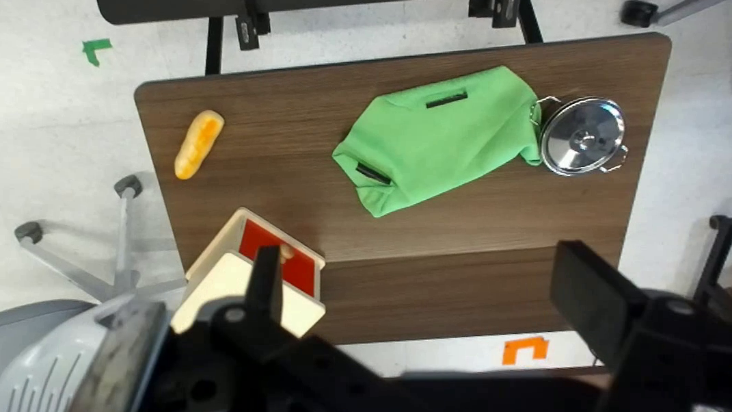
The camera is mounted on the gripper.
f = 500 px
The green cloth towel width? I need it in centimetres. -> It measures about 13.2 cm.
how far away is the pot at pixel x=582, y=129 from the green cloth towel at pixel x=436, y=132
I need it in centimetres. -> About 16.4 cm, straight-line.
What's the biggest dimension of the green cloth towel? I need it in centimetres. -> Estimated 24.2 cm.
